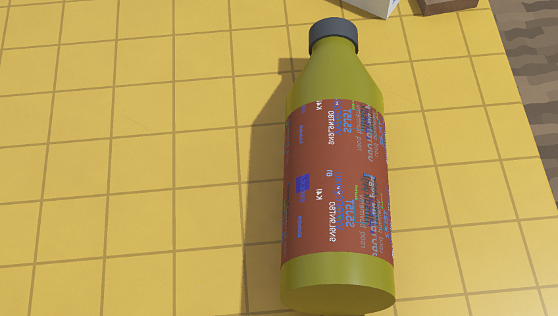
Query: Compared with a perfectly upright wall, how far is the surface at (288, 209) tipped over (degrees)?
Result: 28 deg
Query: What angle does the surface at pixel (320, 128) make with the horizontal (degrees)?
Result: 18 deg
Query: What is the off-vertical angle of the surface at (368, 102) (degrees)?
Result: 52 deg
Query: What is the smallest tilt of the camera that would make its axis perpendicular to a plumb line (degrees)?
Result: 61 deg
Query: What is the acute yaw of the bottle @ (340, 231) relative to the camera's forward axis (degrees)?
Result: 5 deg
